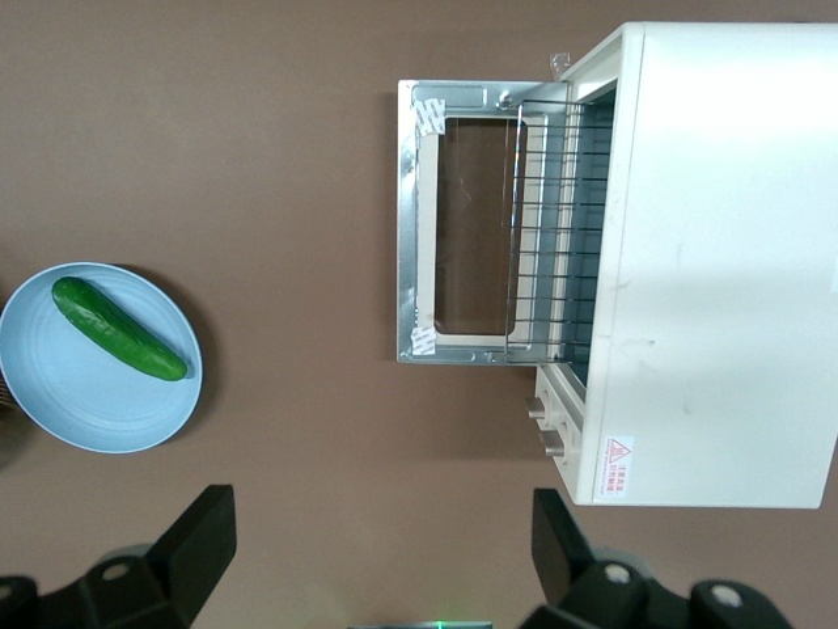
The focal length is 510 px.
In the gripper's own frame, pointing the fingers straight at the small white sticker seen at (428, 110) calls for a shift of 12 mm to the right and 208 mm up.
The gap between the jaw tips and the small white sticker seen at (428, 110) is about 420 mm.
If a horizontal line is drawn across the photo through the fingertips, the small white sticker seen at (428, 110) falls above it.
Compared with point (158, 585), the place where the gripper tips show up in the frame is higher.
